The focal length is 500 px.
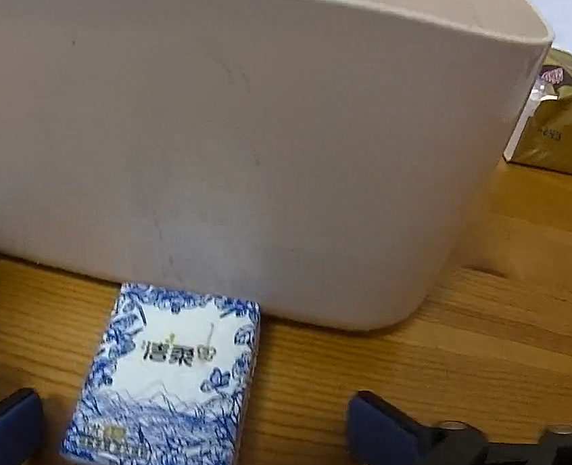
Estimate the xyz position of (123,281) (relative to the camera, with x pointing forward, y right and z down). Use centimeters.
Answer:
(16.7, -5.6, 1.6)

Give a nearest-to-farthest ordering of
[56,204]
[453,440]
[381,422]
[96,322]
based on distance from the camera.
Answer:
1. [453,440]
2. [381,422]
3. [56,204]
4. [96,322]

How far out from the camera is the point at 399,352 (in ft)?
0.594

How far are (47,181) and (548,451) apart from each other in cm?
14.6

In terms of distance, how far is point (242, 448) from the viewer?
14.4 centimetres

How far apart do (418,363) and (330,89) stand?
0.113 meters

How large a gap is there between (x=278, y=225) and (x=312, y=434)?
67 millimetres

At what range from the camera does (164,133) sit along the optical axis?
121 mm

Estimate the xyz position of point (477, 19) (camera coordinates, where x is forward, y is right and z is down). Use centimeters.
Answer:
(20.1, 8.8, -9.5)

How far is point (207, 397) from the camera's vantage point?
13.2 cm

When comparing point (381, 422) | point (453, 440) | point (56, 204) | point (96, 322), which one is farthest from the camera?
point (96, 322)

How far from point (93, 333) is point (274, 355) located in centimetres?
6.4

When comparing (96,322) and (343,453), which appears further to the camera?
(96,322)

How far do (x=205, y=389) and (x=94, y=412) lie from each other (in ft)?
0.104

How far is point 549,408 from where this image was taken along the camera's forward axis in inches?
6.71

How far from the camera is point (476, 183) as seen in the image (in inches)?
5.15

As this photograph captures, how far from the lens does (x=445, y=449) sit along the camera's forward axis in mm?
83

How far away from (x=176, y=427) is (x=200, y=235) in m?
0.055

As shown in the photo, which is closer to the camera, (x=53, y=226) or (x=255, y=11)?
(x=255, y=11)

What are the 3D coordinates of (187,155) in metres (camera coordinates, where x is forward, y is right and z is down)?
(0.125, -0.024, -0.020)

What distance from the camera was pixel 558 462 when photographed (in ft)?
0.263

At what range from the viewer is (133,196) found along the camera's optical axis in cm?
13.8
